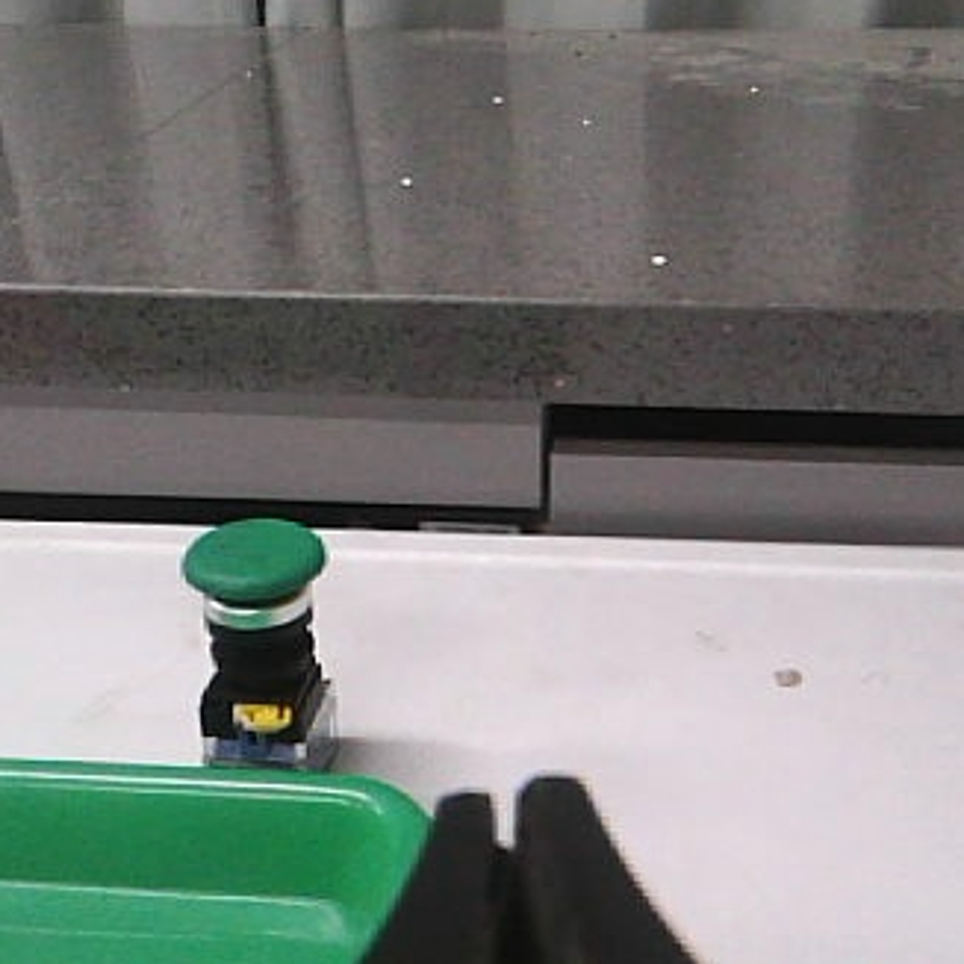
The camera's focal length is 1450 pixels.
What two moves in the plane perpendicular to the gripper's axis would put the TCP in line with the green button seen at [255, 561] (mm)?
Go 70 mm left and 80 mm down.
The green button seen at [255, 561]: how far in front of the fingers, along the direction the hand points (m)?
That'd be 0.26 m.
